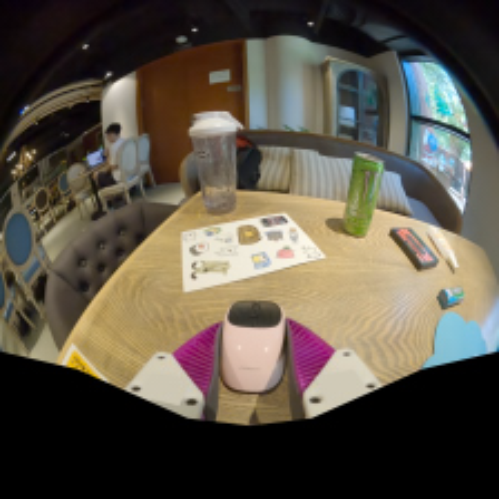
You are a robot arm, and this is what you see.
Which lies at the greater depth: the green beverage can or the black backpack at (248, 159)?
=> the black backpack
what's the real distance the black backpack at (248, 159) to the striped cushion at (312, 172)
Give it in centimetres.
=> 42.2 cm
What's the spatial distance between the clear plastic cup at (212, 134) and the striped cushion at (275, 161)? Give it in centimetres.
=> 97.1 cm
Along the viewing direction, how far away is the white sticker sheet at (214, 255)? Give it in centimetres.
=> 30.6 cm
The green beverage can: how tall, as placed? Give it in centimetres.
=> 14.5 cm
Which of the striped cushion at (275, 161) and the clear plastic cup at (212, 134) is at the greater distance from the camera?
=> the striped cushion
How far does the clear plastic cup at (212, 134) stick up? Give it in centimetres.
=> 20.5 cm
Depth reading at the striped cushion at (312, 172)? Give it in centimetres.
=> 99.5 cm
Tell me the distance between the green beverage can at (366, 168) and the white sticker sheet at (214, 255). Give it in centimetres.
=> 28.8 cm
